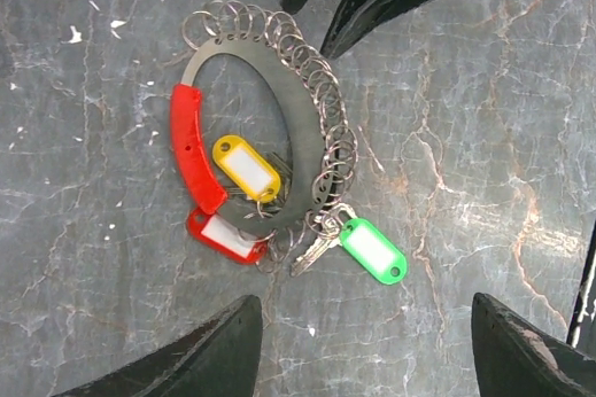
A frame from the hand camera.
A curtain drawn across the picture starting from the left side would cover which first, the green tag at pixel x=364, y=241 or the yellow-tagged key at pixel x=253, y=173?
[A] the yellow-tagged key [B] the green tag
A
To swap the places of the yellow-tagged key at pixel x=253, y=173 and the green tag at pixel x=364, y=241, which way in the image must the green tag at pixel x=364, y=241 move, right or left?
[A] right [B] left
B
